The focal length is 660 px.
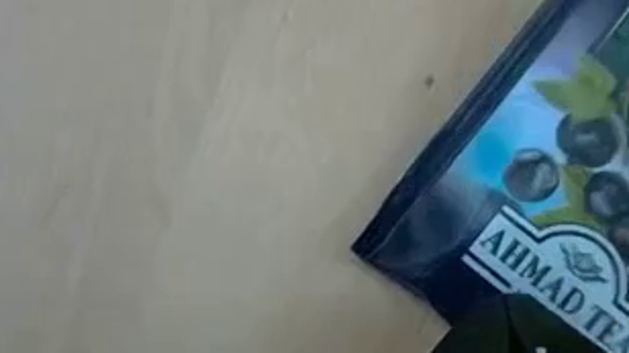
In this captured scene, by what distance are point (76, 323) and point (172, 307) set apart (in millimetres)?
15

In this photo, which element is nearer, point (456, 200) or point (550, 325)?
point (550, 325)

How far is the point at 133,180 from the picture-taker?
11.7cm

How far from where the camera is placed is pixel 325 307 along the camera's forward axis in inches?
4.35

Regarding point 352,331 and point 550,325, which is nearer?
point 550,325

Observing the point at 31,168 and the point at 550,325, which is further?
the point at 31,168

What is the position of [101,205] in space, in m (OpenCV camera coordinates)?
(-0.035, 0.005, 0.117)

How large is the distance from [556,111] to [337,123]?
0.125 ft

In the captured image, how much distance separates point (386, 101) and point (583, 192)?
38mm

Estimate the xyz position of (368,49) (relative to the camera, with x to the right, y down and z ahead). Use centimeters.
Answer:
(1.0, -2.3, 12.2)

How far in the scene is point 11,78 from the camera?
0.404ft

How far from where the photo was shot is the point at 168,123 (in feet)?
0.393

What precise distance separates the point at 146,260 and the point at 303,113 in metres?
0.036

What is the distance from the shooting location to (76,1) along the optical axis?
12.7 cm

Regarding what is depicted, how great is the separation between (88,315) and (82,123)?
0.106 feet

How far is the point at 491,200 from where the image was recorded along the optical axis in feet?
0.354

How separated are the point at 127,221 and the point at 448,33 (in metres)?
0.065

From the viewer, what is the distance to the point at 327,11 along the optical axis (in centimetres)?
12.4

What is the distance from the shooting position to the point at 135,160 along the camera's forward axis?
0.388ft

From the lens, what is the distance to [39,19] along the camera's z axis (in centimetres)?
12.6

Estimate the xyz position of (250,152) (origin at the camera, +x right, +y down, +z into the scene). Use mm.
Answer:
(-11, -4, 118)
